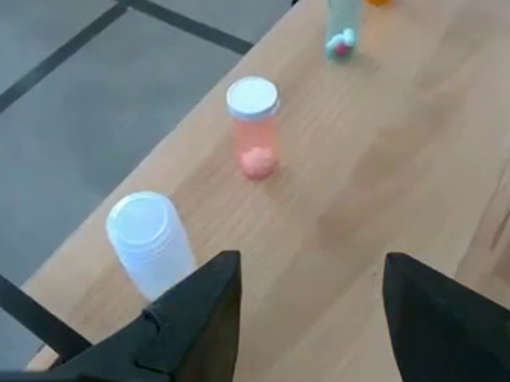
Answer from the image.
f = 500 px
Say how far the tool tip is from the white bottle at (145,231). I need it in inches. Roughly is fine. About 5 inches.
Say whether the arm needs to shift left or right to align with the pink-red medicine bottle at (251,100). Left.
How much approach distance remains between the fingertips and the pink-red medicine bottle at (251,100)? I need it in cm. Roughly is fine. About 16 centimeters.
